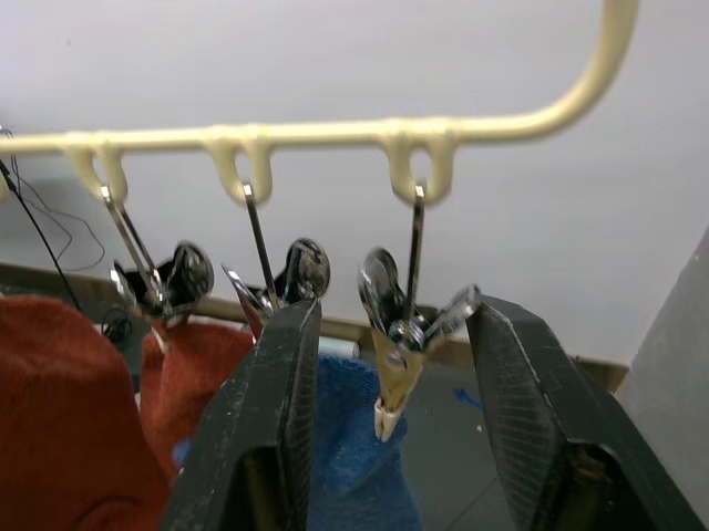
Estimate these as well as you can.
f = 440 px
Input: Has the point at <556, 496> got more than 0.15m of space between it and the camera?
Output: No
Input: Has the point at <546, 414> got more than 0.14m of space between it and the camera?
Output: No
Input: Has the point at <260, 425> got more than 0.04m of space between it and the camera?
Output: Yes
